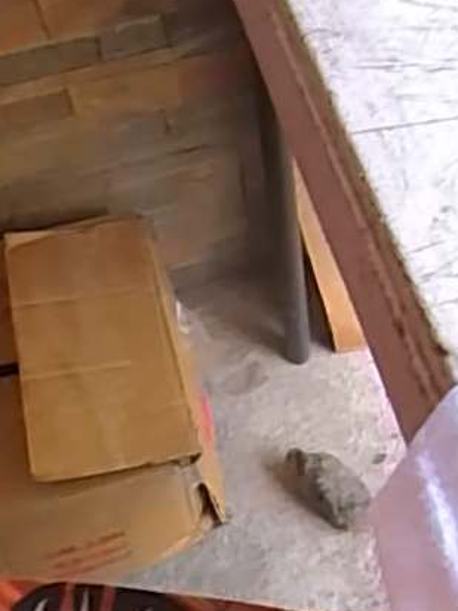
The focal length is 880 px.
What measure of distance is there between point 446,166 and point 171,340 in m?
0.635

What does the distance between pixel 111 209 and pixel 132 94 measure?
159 mm

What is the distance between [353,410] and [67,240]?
358 millimetres

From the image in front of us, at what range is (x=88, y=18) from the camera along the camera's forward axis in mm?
709

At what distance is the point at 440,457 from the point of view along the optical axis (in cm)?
16.5

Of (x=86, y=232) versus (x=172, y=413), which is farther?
(x=86, y=232)

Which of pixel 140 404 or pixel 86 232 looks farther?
pixel 86 232

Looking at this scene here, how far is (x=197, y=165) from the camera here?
0.895m

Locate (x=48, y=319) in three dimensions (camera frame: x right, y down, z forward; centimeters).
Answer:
(-15.9, 1.0, 80.8)

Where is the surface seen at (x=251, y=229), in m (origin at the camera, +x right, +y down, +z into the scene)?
(0.026, -0.088, 0.997)

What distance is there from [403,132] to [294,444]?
789 mm

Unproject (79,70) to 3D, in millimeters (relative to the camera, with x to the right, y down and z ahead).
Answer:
(-129, -203, 752)

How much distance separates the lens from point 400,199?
0.189 meters

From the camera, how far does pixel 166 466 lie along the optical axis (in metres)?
0.742

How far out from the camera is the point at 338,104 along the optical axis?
0.206 m

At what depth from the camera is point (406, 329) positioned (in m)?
0.182

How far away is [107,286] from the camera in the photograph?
32.84 inches

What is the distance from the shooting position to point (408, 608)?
163 millimetres

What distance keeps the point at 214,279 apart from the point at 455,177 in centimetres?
88.2

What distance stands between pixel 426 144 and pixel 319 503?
741mm
